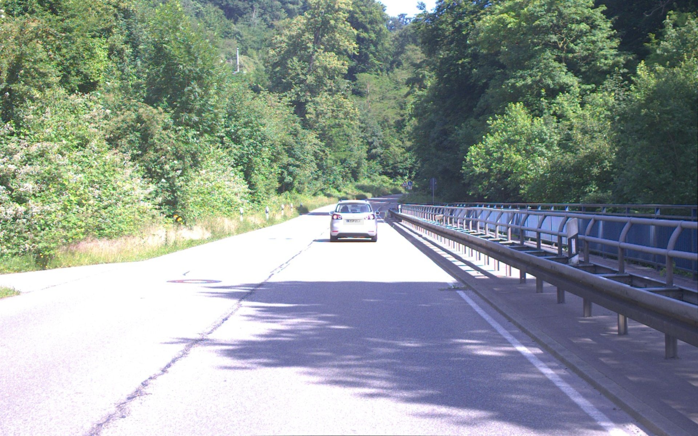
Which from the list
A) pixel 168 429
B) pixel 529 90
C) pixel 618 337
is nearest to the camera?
pixel 168 429

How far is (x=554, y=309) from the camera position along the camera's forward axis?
14455 mm

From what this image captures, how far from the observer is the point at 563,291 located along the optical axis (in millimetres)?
17221

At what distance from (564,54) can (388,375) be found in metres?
69.8

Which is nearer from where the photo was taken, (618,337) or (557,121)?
(618,337)

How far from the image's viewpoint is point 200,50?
45389 mm

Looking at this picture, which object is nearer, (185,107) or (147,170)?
(147,170)

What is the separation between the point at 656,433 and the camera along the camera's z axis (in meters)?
7.17

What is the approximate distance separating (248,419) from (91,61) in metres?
39.5

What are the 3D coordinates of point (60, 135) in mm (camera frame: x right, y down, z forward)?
(-8517, -2308, 37090)

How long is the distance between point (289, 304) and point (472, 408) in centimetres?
840

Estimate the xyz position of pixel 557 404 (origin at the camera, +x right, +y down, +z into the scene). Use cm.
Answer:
(140, 126, 828)

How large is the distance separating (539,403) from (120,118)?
38.3 meters

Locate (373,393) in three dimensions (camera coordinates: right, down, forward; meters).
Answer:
(0.19, 1.24, 8.66)

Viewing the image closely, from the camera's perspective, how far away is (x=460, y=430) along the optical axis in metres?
7.27

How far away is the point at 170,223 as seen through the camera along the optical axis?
43.5 m

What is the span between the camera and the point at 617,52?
75739 mm

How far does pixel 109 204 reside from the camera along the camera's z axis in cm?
3479

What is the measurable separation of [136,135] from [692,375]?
37.5 meters

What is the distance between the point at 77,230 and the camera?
95.2ft

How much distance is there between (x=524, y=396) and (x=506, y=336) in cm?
388

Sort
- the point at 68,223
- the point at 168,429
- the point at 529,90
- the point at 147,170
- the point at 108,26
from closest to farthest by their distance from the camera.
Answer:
the point at 168,429 → the point at 68,223 → the point at 147,170 → the point at 108,26 → the point at 529,90

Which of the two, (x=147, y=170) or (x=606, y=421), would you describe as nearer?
(x=606, y=421)
